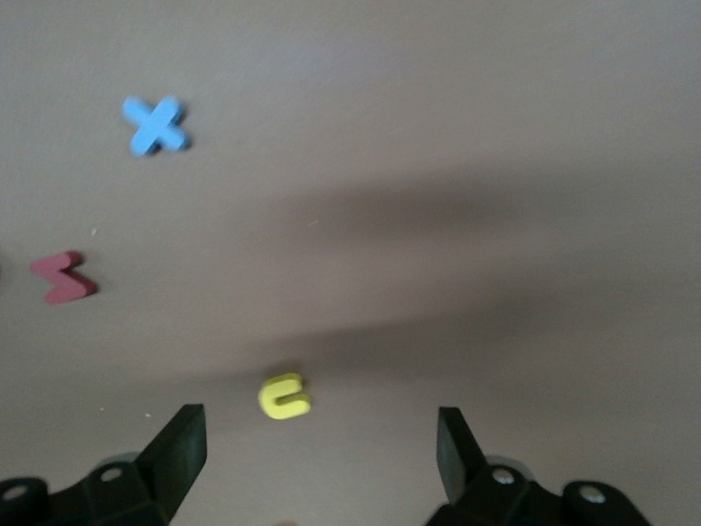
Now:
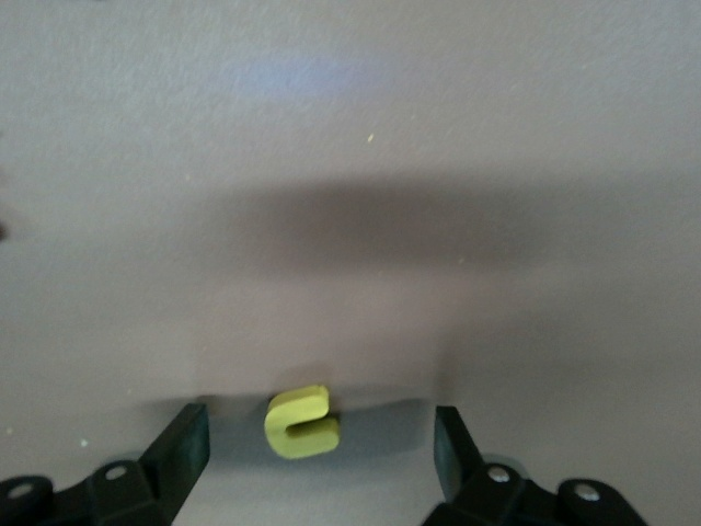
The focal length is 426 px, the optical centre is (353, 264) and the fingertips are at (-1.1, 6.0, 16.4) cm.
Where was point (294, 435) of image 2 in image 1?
[280, 403]
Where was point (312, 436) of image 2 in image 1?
[293, 403]
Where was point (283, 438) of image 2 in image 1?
[271, 405]
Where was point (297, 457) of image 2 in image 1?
[282, 418]
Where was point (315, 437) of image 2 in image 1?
[295, 403]
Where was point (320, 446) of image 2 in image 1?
[300, 410]
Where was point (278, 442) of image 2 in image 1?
[270, 407]
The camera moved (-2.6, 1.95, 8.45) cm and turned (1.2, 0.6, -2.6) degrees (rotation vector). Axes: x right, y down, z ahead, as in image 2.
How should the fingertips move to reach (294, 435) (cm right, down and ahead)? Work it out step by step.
In image 1: (280, 403)
Lens distortion: small
Corrected for the turn = (280, 403) rotated by (-1.2, -0.6, 2.6) degrees = (268, 410)
Disparity in x = 268 - 294 = -26 px
Pixels from centre = 268 - 353 = -85 px
Depth = (focal length · move right - pixels from centre · move ahead) / disparity = (426 · (-2.6) - (-85) · 8.45) / (-26) = (-1107.6 - (-718.25)) / (-26) = -389.35 / (-26) = 15.0 cm
Right of the camera = (x - centre x) · depth / focal length = (294 - 353) · 15.0 / 426 = -2.1 cm
Down from the camera = (y - centre y) · depth / focal length = (435 - 264) · 15.0 / 426 = 6.0 cm
From the fingertips = (right, down, depth) - fingertips = (-2.1, 6.0, 15.0) - (-1.1, 6.0, 16.4) = (-1.0, 0.0, -1.4) cm
Would closing now pinch that exact spot? yes
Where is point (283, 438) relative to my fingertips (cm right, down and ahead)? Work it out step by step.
In image 1: (271, 405)
Lens distortion: small
Corrected for the turn = (271, 405) rotated by (-1.2, -0.6, 2.6) degrees = (259, 411)
Disparity in y = 411 - 438 = -27 px
Pixels from centre = 411 - 264 = 147 px
Depth = (focal length · move down - pixels from centre · move ahead) / disparity = (426 · 1.95 - 147 · 8.45) / (-27) = (830.7 - 1242.15) / (-27) = -411.45 / (-27) = 15.2 cm
Right of the camera = (x - centre x) · depth / focal length = (283 - 353) · 15.2 / 426 = -2.5 cm
Down from the camera = (y - centre y) · depth / focal length = (438 - 264) · 15.2 / 426 = 6.2 cm
From the fingertips = (right, down, depth) - fingertips = (-2.5, 6.2, 15.2) - (-1.1, 6.0, 16.4) = (-1.4, 0.2, -1.2) cm
Would closing now pinch that exact spot? yes
